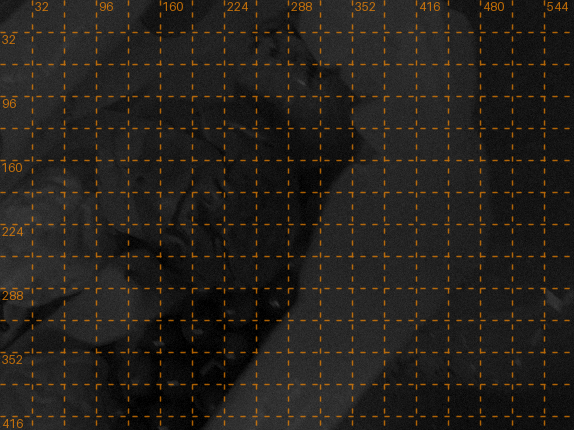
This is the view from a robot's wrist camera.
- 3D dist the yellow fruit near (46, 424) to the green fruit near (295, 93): 189mm
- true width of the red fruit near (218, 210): 61mm
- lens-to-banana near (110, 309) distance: 251mm
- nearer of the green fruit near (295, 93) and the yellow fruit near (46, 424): the green fruit
